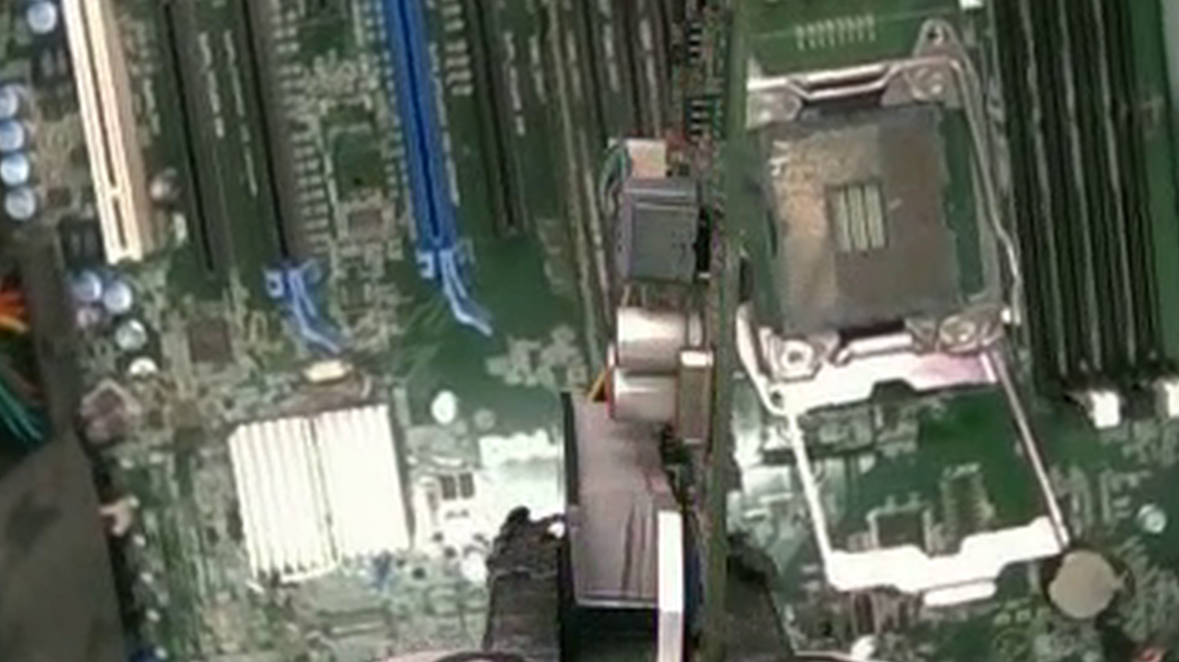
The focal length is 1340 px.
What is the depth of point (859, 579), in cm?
32.6
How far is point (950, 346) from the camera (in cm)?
36.6
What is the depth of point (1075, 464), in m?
0.375
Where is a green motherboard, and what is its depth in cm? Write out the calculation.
Position in the image: (373, 38)
Edges: (76, 305), (1164, 133)
Span in pixels = √((1164 − 76)² + (305 − 133)²) = 1102 px
True span ≈ 30.2 cm
Distance = focal length × true span / span in pixels = 1340 × 30.2 / 1102 = 36.7 cm
